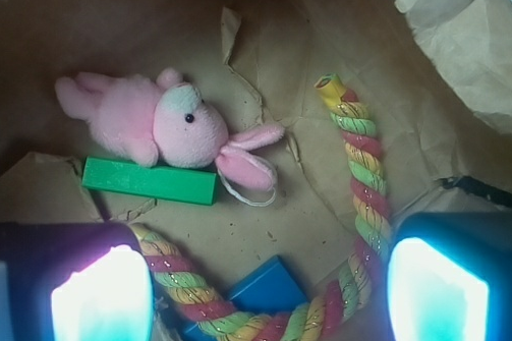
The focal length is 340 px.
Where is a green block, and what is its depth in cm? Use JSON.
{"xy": [116, 176], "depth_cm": 17.4}
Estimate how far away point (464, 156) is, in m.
0.169
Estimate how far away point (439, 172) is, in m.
0.183
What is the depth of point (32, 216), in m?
0.191
